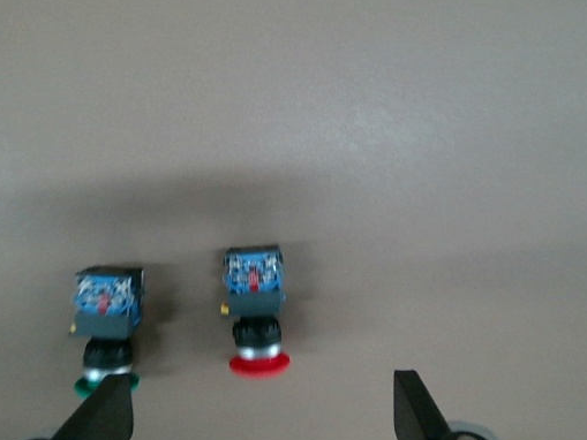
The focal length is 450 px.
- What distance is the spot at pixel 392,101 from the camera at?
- 0.285 meters
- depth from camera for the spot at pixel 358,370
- 0.309 meters
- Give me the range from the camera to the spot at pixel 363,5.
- 0.277 meters
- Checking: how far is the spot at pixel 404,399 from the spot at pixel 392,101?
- 0.202 meters
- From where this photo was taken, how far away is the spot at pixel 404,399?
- 0.134 meters
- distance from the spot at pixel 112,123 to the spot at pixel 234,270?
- 0.122 meters
